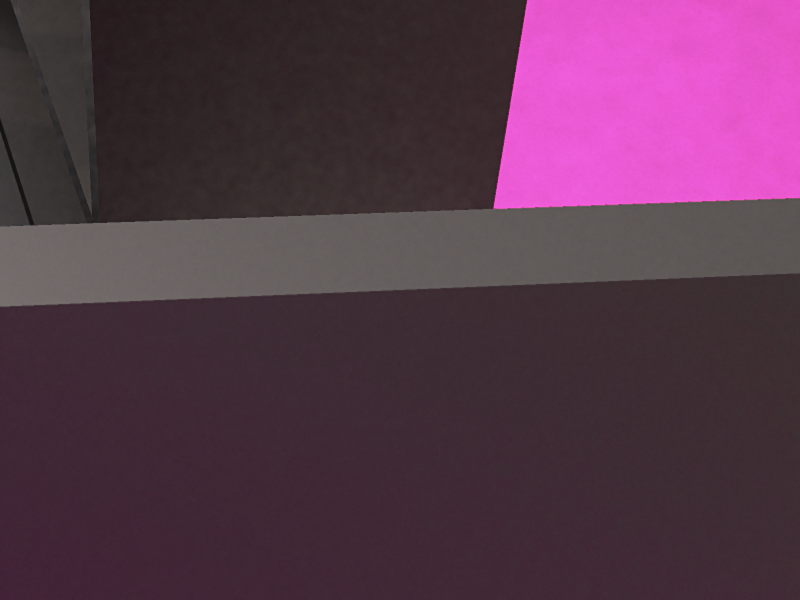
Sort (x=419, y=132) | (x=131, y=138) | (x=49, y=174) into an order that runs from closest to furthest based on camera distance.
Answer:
(x=131, y=138), (x=419, y=132), (x=49, y=174)

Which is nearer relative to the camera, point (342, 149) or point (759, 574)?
point (759, 574)

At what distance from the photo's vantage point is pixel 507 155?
2.320m

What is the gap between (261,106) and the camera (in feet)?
2.417

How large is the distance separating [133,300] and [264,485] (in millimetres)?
63

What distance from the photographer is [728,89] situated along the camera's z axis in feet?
7.983

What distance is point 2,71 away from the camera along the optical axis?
3.407 ft

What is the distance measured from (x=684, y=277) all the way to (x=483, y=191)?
1.482ft

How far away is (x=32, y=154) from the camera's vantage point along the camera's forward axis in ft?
3.275

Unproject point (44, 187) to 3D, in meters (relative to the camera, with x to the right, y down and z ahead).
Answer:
(-0.179, -0.057, 0.983)

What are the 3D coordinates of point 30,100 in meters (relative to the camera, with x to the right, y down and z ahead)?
(-0.194, -0.105, 1.025)

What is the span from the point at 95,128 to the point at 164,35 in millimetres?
47

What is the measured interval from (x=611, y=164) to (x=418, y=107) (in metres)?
1.579

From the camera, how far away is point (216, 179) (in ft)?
2.483

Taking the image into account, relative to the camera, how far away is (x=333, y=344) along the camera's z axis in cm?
36.8

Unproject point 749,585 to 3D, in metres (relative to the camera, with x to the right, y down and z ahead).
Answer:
(0.080, 0.066, 0.450)

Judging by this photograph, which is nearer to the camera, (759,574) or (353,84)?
(759,574)

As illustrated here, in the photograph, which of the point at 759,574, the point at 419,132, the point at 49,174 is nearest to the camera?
the point at 759,574

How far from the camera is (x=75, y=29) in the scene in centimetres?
84.7

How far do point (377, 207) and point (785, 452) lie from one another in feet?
1.328

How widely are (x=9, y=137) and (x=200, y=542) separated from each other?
2.070 ft

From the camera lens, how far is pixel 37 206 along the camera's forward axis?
3.194ft

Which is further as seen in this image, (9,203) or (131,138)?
(9,203)
